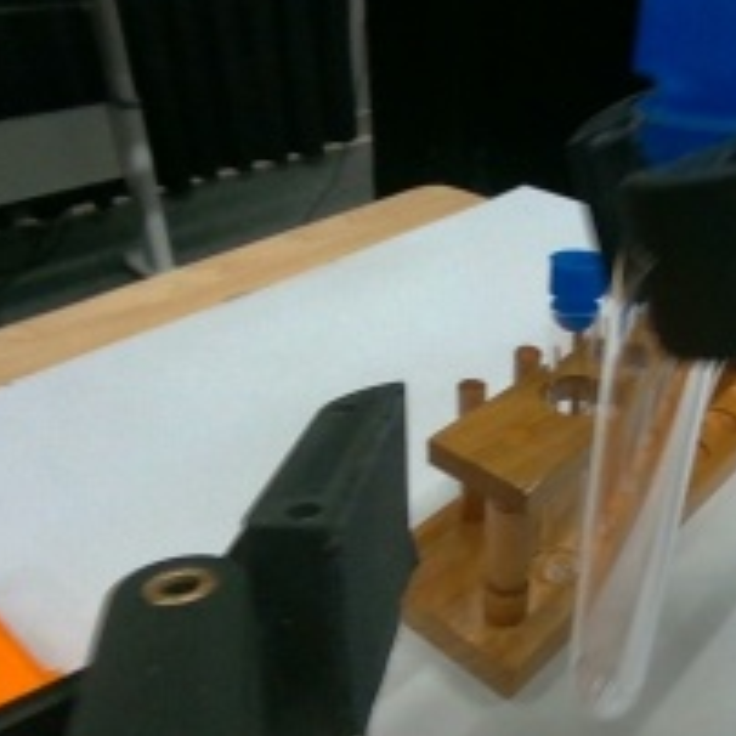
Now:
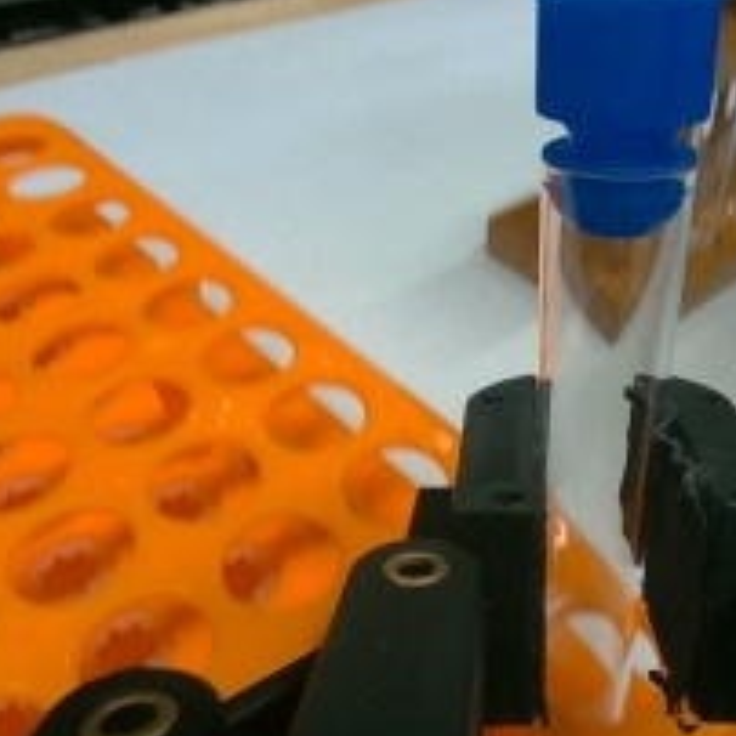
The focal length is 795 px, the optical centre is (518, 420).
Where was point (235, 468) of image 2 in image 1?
out of view
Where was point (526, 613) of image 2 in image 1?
on the gripper
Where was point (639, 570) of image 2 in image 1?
out of view
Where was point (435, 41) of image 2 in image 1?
[328, 328]
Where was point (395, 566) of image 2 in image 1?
on the gripper
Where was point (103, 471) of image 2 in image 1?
out of view
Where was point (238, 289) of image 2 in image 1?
out of view
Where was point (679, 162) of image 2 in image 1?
on the gripper
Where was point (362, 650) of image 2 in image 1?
on the gripper
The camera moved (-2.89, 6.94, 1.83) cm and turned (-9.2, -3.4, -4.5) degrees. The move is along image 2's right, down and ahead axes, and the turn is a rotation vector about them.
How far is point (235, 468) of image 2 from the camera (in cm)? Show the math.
In image 1: out of view, so can't triangulate
Estimated depth ≈ 13.6 cm
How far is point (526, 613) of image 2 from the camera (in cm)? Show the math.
In image 1: it moves with the camera, so can't triangulate
Estimated depth ≈ 7.9 cm
